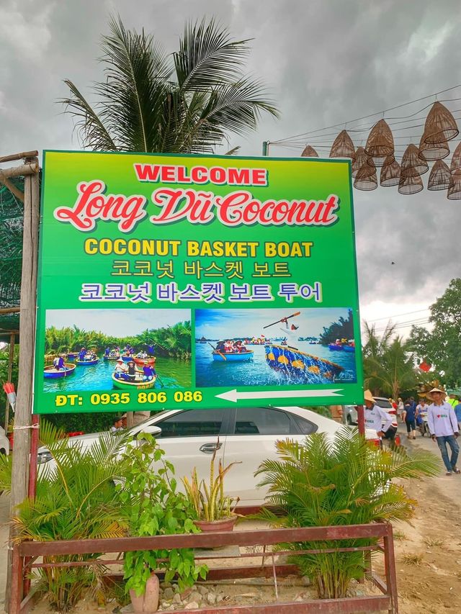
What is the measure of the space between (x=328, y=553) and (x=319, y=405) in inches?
48.0

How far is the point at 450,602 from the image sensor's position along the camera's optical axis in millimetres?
4207

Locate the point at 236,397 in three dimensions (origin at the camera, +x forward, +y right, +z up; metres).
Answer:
(4.46, 0.05, -0.81)

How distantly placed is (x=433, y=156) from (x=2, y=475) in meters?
9.68

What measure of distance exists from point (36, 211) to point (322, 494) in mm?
3496

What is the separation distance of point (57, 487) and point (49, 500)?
14cm

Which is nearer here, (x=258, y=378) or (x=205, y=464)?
(x=258, y=378)

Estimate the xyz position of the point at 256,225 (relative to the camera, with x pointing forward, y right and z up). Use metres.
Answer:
(4.69, 0.24, 0.77)

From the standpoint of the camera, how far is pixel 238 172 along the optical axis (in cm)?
475

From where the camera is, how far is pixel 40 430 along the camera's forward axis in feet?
14.0

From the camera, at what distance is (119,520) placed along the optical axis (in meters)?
3.77

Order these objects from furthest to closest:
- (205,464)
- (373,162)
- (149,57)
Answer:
1. (373,162)
2. (149,57)
3. (205,464)

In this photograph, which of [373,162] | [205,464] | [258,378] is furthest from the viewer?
[373,162]

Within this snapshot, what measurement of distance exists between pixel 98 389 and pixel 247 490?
312cm

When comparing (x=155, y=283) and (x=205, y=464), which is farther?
(x=205, y=464)

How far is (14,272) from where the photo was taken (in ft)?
37.8

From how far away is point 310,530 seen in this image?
12.5ft

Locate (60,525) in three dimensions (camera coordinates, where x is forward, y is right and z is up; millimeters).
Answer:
(3904, -1331, -1719)

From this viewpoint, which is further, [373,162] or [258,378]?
[373,162]

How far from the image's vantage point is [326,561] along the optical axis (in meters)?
4.01

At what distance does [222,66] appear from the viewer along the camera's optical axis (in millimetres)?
9031

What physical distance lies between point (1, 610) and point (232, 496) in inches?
118

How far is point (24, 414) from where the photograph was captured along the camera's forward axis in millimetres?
4203
